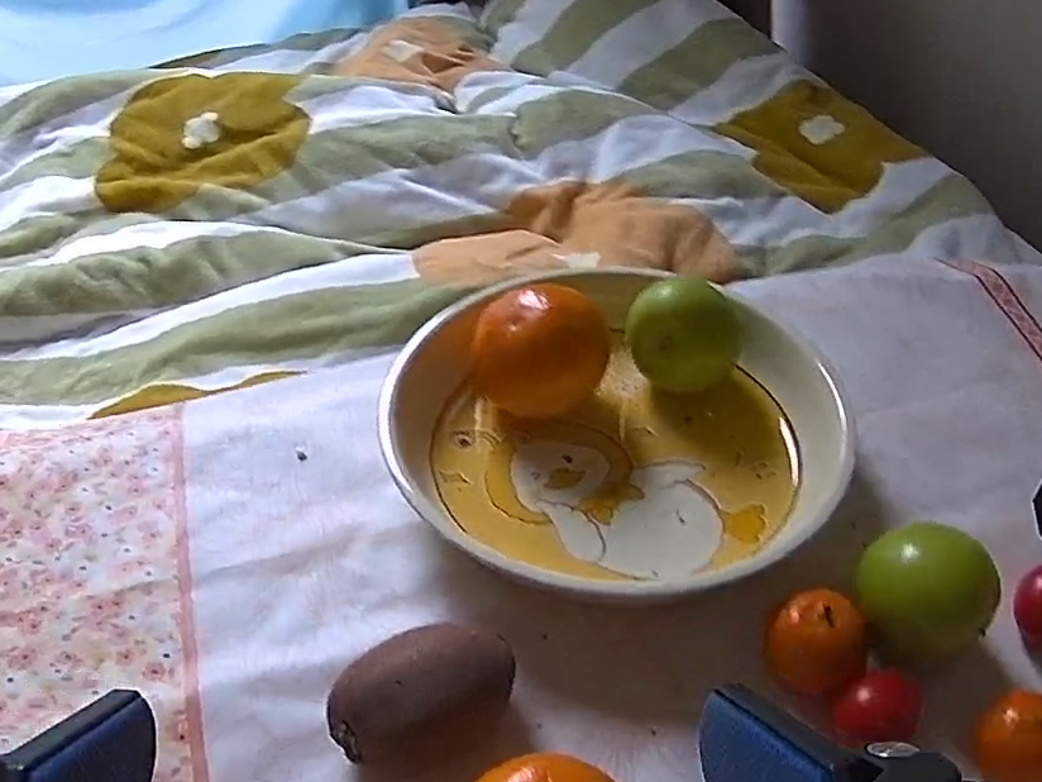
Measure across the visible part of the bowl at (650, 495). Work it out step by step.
Actual size ≈ 19.6 cm
Edge pixels: (378, 435), (852, 435)
Apparent size = 852 − 378 = 474 px
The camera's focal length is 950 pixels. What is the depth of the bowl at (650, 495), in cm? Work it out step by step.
Distance from the camera = focal length × actual size / apparent size = 950 × 19.6 / 474 = 39.3 cm
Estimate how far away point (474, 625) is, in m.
0.355
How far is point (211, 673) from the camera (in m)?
0.349
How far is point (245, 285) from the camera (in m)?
0.856
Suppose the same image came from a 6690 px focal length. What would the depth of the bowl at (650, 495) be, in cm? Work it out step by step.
Distance from the camera = focal length × actual size / apparent size = 6690 × 19.6 / 474 = 276.6 cm
